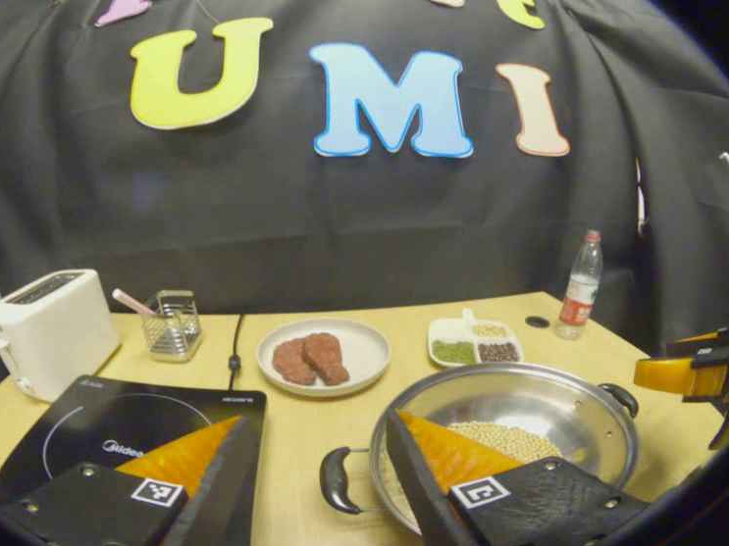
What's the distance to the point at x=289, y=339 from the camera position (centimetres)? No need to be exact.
approximately 55 cm

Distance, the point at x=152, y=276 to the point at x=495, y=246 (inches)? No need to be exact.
approximately 33 in

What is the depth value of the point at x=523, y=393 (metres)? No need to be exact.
approximately 0.34 m

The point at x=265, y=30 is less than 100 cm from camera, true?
yes

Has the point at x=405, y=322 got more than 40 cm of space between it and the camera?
yes

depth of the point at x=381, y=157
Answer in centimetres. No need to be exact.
approximately 63 cm

